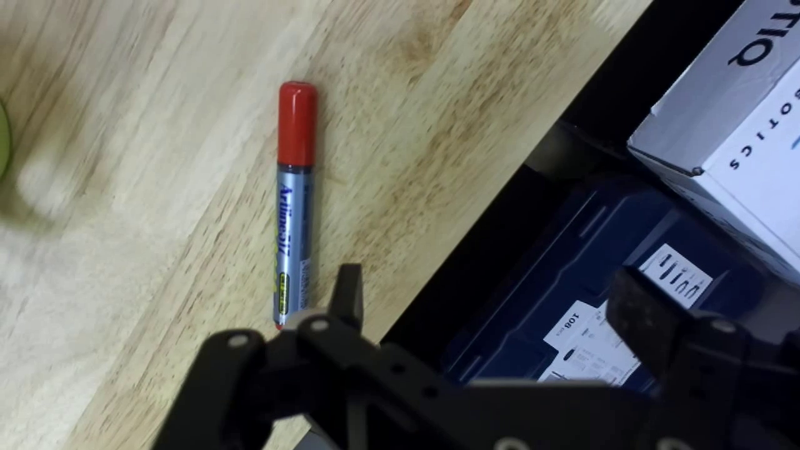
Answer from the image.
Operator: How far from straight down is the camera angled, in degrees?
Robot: Around 24 deg
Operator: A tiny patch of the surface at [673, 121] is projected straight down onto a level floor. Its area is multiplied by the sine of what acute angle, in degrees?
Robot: Around 1 deg
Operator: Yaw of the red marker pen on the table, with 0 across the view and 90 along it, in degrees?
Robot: Around 83 deg
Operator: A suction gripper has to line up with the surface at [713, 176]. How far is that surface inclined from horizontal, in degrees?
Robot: Around 2 deg
